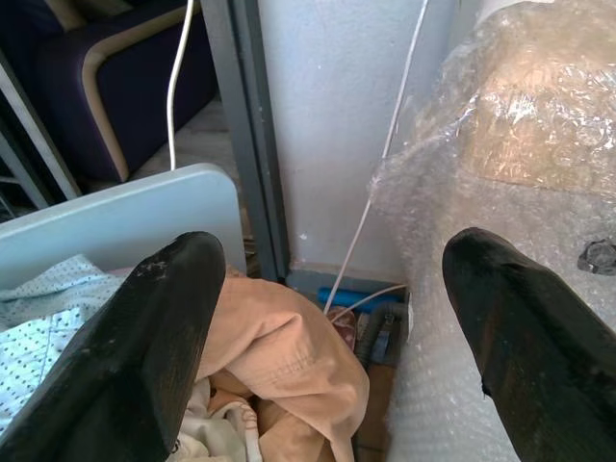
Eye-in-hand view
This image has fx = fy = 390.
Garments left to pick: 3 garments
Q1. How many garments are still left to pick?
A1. 3 garments

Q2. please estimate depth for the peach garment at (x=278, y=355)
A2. 9.8 inches

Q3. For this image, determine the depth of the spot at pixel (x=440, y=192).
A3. 7.4 inches

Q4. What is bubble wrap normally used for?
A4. Cushioning items during shipping or storage

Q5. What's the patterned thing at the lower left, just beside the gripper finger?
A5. It's a piece of light-colored fabric with small dark dots.

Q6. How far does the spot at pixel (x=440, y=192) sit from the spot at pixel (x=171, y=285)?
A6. 5.8 inches

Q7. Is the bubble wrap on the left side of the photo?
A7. No, the bubble wrap is on the right side.

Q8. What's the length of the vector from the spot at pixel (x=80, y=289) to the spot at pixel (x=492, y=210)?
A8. 11.8 inches

